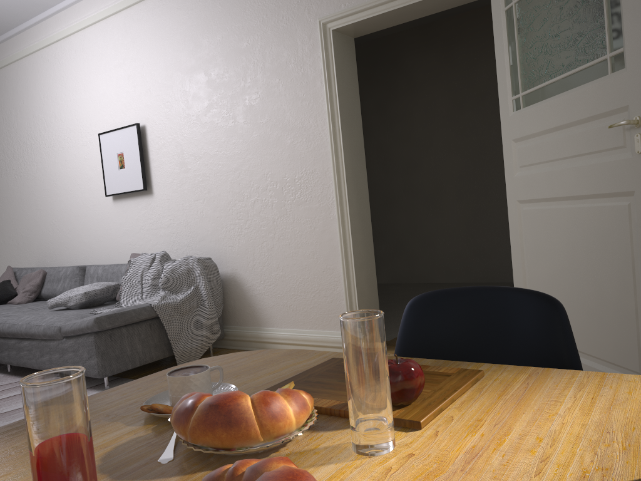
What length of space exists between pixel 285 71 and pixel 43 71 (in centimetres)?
317

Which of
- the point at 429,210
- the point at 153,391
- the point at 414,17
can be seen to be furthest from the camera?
the point at 429,210

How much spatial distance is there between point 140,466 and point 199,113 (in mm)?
4086

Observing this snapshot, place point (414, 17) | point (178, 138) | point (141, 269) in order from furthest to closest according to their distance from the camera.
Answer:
point (178, 138) → point (141, 269) → point (414, 17)

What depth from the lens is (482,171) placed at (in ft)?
21.6

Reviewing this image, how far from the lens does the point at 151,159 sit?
4.76 meters

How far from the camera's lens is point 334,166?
367 centimetres

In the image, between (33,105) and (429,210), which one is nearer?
(33,105)

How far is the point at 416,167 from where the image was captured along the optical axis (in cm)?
707

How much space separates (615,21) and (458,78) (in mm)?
4701

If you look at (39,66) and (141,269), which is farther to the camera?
(39,66)

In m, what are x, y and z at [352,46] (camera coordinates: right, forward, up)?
(0.06, 3.80, 1.33)

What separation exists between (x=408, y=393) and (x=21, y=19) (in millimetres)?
6301

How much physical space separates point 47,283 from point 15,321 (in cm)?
120

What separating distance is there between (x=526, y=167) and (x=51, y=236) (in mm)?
4984

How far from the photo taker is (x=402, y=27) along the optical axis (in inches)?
270

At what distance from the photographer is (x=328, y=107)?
3.65m

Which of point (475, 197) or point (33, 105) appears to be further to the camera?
point (475, 197)

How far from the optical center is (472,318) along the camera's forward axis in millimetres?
1180

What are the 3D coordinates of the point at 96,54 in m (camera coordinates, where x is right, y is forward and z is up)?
(-2.24, 5.05, 1.70)

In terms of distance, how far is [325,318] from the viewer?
3.87m

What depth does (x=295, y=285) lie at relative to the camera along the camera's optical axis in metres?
3.99

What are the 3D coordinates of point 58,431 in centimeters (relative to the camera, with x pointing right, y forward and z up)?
(-22, 42, -15)
